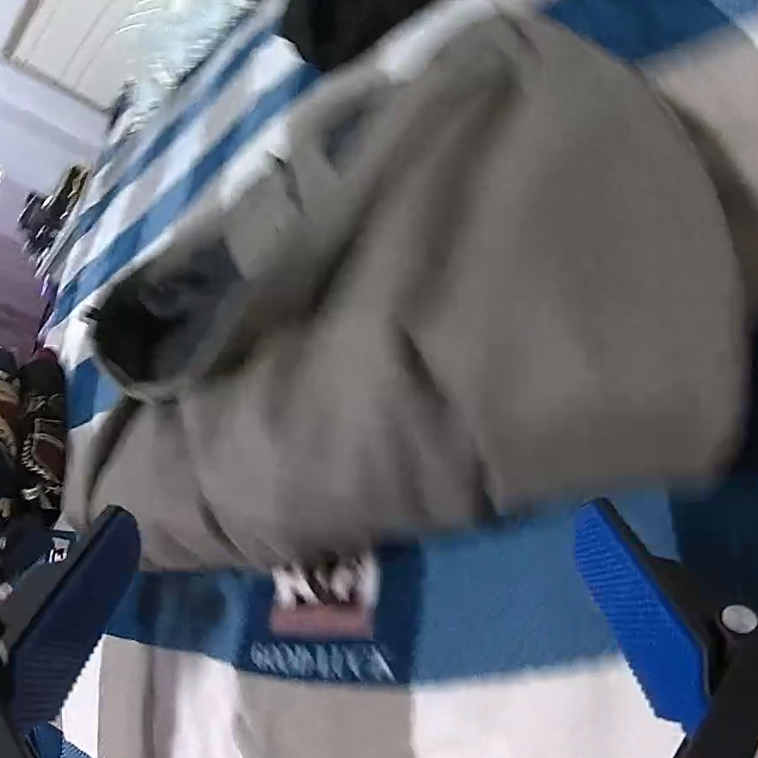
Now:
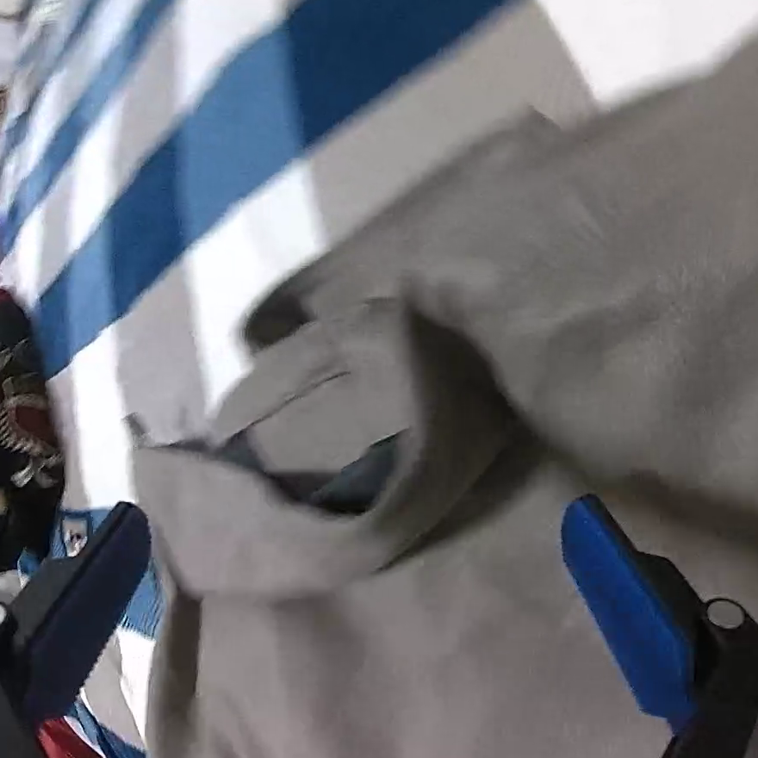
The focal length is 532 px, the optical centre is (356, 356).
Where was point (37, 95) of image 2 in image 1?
[110, 194]
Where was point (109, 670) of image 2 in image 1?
hidden
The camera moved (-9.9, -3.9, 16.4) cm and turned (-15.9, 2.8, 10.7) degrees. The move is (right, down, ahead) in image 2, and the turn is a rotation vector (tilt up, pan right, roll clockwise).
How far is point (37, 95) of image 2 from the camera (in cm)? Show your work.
In image 1: (110, 194)
Lens distortion: too large to triangulate
Estimated depth ≈ 88.6 cm
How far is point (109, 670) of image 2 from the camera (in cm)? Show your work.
In image 1: hidden, so can't triangulate
Estimated depth ≈ 47.8 cm
